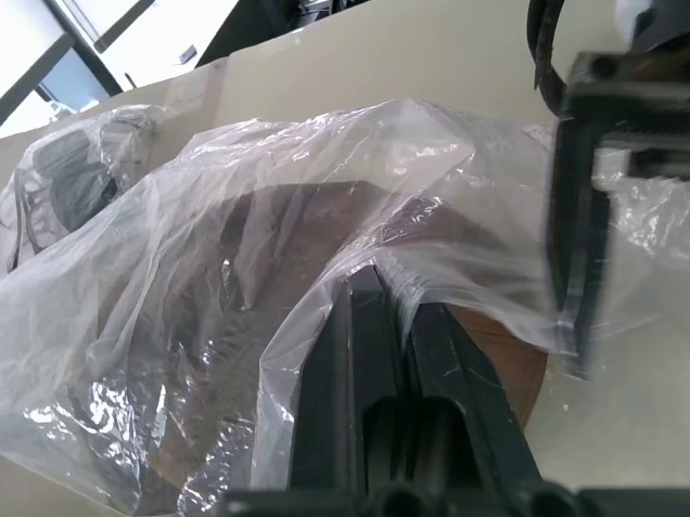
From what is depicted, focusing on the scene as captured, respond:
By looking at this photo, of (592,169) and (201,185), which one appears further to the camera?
(201,185)

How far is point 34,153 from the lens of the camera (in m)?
0.38

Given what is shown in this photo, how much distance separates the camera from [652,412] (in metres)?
0.15

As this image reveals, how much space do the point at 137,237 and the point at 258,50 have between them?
37.2 centimetres

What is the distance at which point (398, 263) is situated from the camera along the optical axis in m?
0.10

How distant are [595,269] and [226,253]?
12.0 cm

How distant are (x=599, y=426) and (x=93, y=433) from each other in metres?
0.18

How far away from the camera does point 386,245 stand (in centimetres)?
11.0

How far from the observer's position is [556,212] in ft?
0.36

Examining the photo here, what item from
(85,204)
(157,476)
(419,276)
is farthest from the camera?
(85,204)

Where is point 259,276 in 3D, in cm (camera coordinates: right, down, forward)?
(-3.1, 0.7, 15.5)

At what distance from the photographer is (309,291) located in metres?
0.13

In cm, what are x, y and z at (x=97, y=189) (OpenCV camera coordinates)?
(-21.2, -5.9, 36.2)

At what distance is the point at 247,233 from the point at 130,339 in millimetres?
54

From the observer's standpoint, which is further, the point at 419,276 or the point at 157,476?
the point at 157,476

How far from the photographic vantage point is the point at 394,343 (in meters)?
0.07

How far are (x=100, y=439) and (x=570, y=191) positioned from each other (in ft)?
0.52

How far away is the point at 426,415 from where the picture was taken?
0.211 ft

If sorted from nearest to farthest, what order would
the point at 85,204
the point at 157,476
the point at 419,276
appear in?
the point at 419,276, the point at 157,476, the point at 85,204

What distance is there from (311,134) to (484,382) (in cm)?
13.0

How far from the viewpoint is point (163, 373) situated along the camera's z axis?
137 mm

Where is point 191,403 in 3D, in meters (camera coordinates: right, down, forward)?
(-0.048, 0.045, 0.132)

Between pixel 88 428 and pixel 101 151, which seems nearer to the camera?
pixel 88 428
